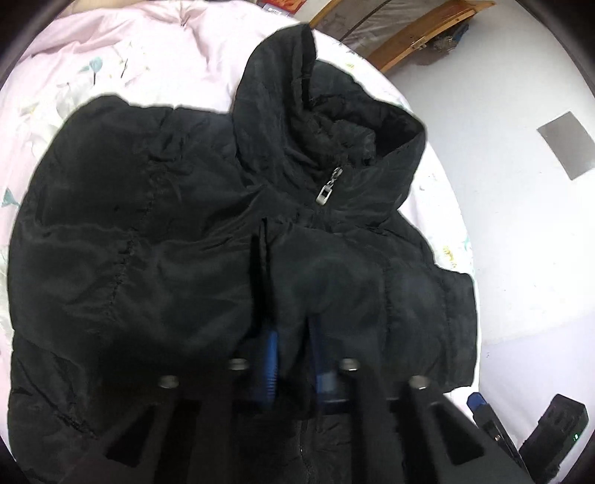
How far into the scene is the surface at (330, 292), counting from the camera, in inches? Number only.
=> 5.3
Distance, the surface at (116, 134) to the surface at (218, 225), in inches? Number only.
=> 3.3
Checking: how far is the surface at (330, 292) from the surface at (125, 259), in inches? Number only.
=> 4.7
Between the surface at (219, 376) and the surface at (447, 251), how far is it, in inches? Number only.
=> 16.7
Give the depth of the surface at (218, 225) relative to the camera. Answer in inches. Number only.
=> 4.9
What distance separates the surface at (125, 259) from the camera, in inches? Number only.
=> 3.8
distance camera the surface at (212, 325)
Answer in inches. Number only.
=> 4.4
